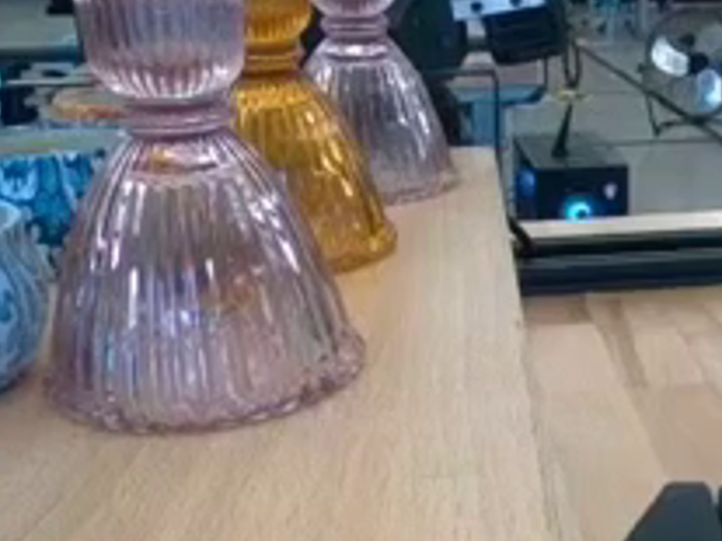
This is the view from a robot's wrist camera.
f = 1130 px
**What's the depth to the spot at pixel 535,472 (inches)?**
7.9

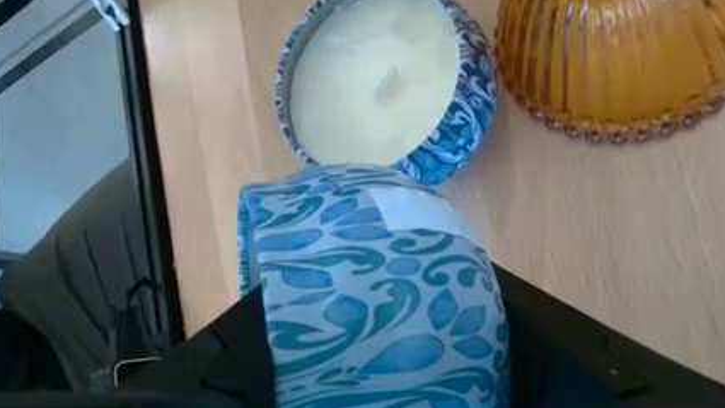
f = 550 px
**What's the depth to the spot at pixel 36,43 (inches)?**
78.6

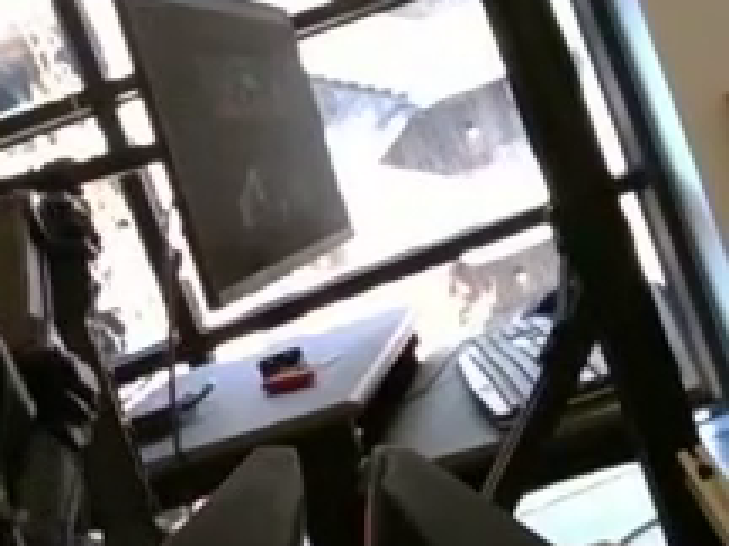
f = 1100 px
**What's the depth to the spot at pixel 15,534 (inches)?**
15.4

